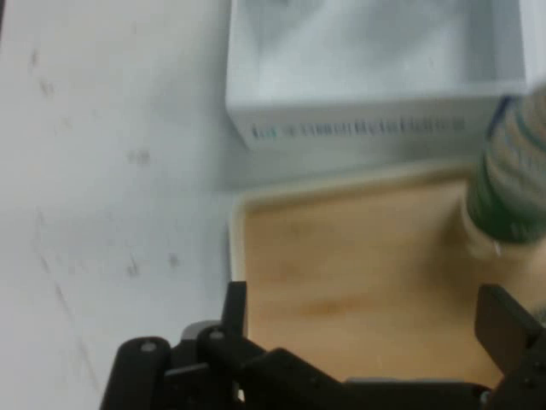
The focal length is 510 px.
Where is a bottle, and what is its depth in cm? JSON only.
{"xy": [505, 204], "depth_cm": 28.9}
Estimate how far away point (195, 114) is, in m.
0.451
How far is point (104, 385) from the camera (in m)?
0.402
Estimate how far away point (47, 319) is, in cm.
42.6
